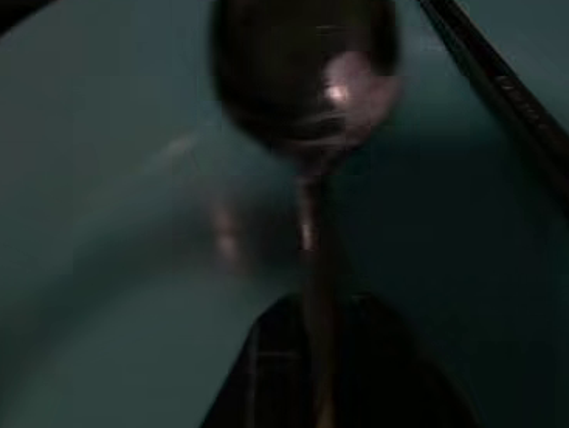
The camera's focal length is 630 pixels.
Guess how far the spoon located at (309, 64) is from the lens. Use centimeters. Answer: Looks like 11.0 cm.
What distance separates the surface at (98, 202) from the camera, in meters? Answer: Depth: 0.130 m.
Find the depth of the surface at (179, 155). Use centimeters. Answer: I'd say 13.3 cm.
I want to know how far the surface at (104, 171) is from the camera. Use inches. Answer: The camera is 5.2 in from the surface at (104, 171).
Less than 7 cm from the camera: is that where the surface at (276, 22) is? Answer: no
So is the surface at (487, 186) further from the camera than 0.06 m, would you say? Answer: yes
